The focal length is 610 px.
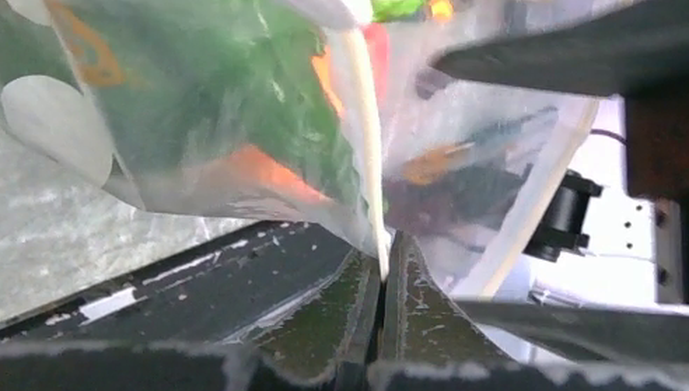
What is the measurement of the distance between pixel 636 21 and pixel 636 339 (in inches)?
3.40

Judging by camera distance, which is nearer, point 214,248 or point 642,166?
point 642,166

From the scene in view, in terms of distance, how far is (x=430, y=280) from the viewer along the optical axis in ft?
0.354

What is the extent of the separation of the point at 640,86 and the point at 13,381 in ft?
0.647

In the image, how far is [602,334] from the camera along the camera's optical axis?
153mm

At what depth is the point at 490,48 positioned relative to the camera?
0.176 m

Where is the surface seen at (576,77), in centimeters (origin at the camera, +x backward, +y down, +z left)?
(-18.3, -3.7, -7.4)

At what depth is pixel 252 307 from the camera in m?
0.429

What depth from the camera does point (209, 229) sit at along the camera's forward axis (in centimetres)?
38.6

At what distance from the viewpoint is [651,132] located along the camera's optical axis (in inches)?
7.55

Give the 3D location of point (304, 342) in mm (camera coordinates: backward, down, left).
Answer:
(-82, 19, 5)

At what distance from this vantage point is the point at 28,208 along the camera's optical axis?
29.9 centimetres

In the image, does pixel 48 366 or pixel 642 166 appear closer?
pixel 48 366

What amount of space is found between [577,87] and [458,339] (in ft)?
0.451

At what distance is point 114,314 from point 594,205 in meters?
0.403

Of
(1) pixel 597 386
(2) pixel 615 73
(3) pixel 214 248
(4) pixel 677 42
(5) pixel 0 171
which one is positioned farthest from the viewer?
(3) pixel 214 248

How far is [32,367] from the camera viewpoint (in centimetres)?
3.6

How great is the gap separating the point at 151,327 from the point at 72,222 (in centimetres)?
8.5

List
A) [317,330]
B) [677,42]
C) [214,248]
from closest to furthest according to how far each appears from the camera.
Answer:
[317,330], [677,42], [214,248]

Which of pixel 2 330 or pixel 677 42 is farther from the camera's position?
pixel 2 330

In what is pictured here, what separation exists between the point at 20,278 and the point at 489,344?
283 mm

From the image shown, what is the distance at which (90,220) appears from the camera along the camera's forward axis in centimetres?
32.5

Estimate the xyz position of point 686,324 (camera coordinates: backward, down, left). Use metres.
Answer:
(-0.143, 0.033, -0.086)
